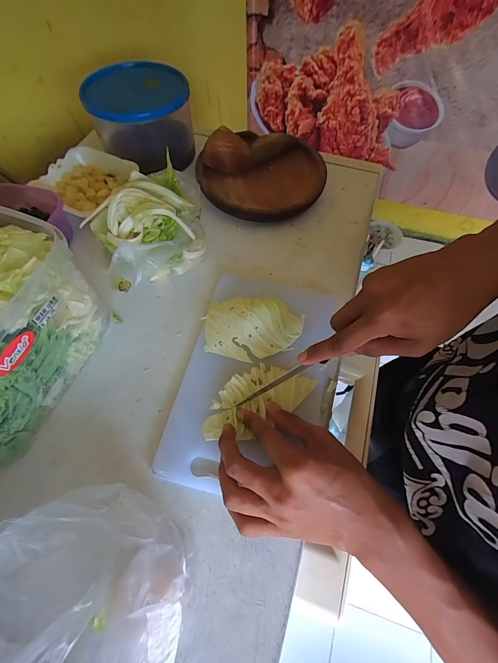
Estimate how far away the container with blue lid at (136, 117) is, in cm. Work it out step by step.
Opposite edges: (79, 97), (189, 97)
Actual span ≈ 16.7 cm
Apparent span = 189 - 79 = 110 px
Focal length ≈ 300 px
Distance from the camera = focal length · actual span / apparent span = 300 · 16.7 / 110 = 45.5 cm
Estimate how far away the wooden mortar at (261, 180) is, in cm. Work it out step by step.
Opposite edges: (195, 174), (327, 174)
Actual span ≈ 19.4 cm
Apparent span = 327 - 195 = 132 px
Distance from the camera = focal length · actual span / apparent span = 300 · 19.4 / 132 = 44.1 cm
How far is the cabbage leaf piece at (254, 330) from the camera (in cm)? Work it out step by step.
Opposite edges: (203, 329), (303, 329)
Actual span ≈ 11.2 cm
Apparent span = 303 - 203 = 100 px
Distance from the camera = focal length · actual span / apparent span = 300 · 11.2 / 100 = 33.6 cm
